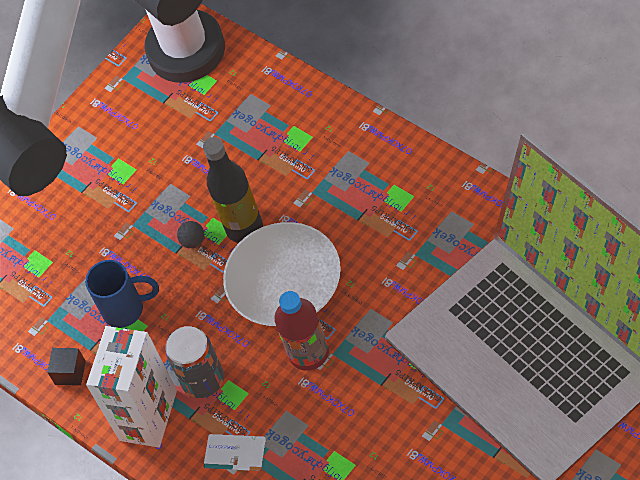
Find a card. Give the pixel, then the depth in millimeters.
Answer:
[234,452], 2886 millimeters

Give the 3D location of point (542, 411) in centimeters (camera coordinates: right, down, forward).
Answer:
(31.7, 24.4, 282.6)

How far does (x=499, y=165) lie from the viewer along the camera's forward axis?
157.06 inches

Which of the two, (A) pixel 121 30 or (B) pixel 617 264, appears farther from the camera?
(A) pixel 121 30

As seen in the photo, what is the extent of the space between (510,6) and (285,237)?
4.364 ft

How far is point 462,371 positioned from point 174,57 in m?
0.74

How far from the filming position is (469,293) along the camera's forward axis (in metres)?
2.94

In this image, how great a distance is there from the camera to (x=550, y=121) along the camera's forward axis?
4.02 metres

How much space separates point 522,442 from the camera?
9.209 ft

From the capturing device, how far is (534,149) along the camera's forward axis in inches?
111.29

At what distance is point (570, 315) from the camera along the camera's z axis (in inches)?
114.02

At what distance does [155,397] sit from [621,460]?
67.0 cm

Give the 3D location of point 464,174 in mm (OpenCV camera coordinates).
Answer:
(223, -101, 3063)

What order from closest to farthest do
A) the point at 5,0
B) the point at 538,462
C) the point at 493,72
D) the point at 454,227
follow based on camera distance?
the point at 538,462 < the point at 454,227 < the point at 493,72 < the point at 5,0

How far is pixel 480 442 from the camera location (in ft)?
9.29

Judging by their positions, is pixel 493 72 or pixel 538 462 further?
pixel 493 72

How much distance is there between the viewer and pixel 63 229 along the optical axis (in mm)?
3134

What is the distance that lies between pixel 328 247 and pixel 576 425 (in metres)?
0.47

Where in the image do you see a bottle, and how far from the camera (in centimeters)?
[301,332], 283.8 centimeters
